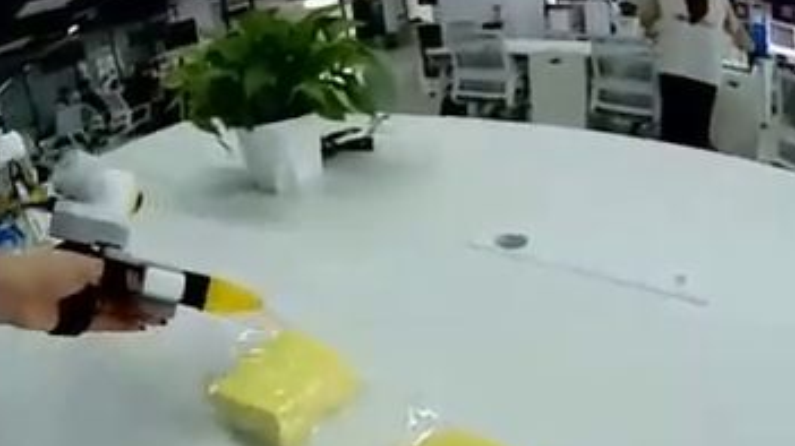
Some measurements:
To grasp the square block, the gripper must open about 98mm.
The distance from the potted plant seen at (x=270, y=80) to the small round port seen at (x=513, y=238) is 444mm.
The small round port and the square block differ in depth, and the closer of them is the square block.
